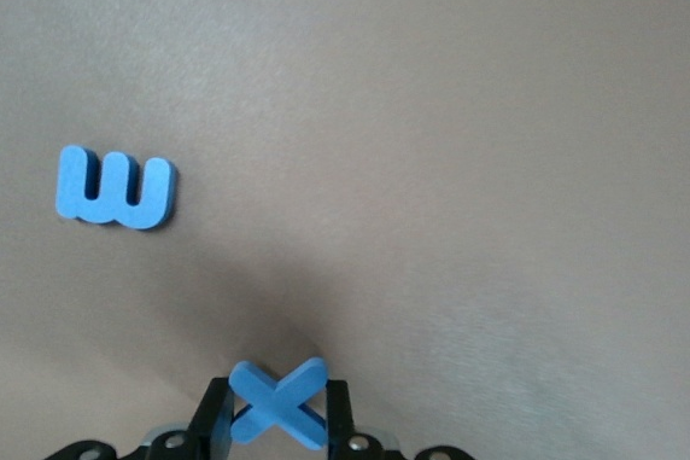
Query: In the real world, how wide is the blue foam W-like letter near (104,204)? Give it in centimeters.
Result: Around 2.3 centimeters.
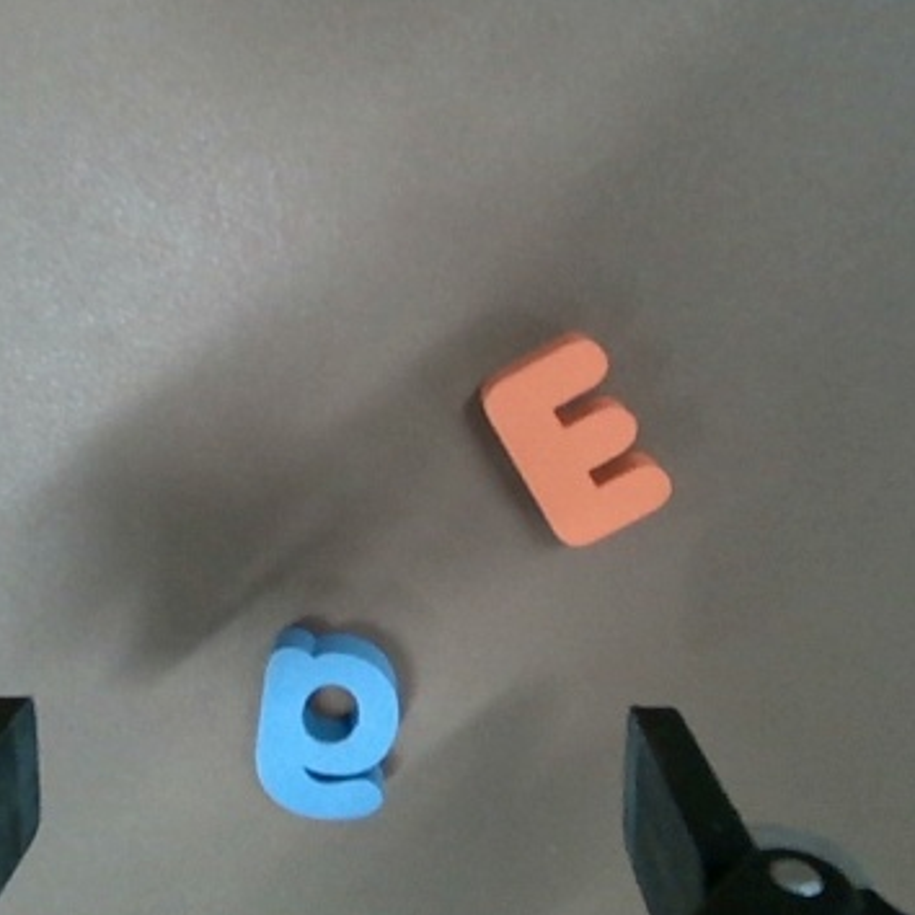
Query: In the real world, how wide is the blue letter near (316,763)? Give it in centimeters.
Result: Around 2.3 centimeters.
